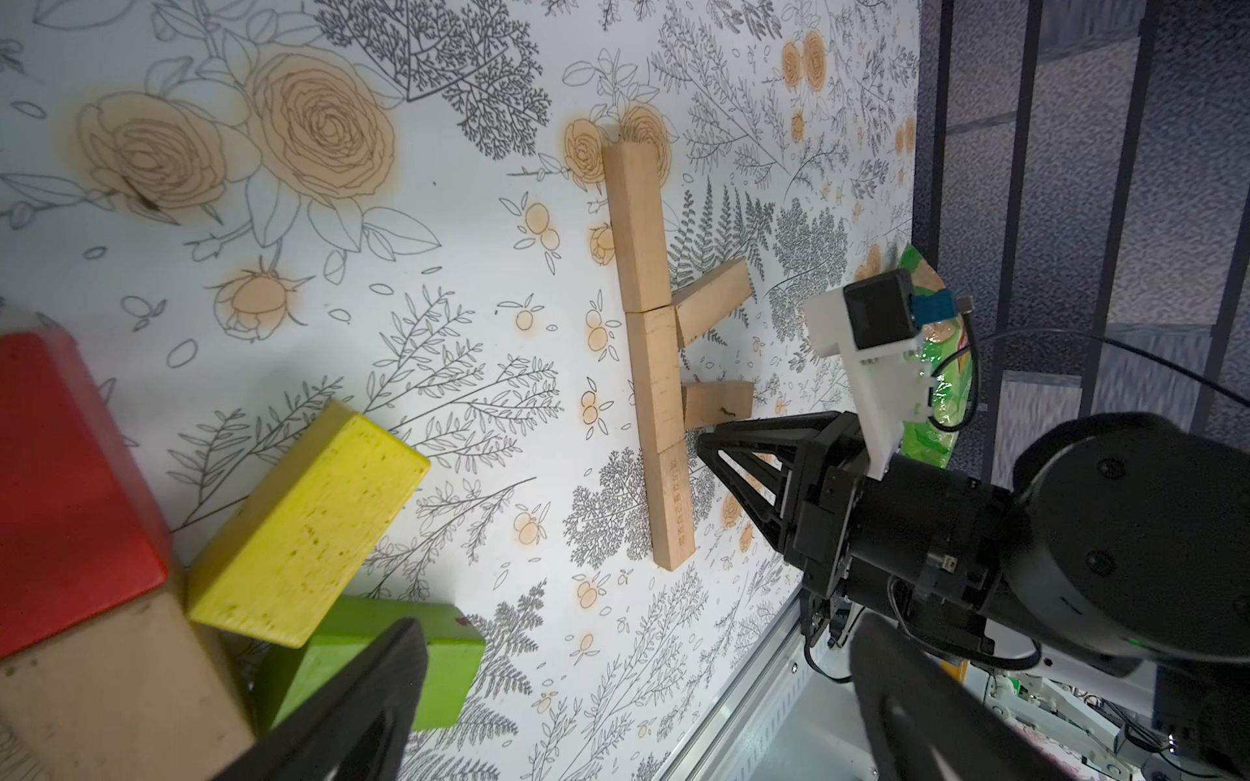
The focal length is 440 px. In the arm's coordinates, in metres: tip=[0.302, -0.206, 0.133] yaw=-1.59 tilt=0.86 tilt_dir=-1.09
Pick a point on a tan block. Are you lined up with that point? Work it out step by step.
Tan block: at (114, 683)
Spot straight below the gripper: (427, 504)
Offset right in the picture ≈ -0.081 m
Offset up in the picture ≈ -0.013 m
Picture right, in the arm's axes = (cos(yaw), sin(yaw)) = (cos(-1.59), sin(-1.59)) = (-0.019, -1.000)
Picture up, in the arm's axes = (-sin(yaw), cos(yaw)) = (1.000, -0.019)
Move = offset right × picture right + offset up × picture up = -0.081 × (-0.019, -1.000) + (-0.013) × (1.000, -0.019) = (-0.011, 0.081) m
New position = tip + move = (0.302, -0.206) + (-0.011, 0.081) = (0.291, -0.125) m
Distance to move = √((-0.011)² + 0.081²) = 0.082 m
Lined up (within 0.02 m)? 0.082 ≥ 0.02, so no
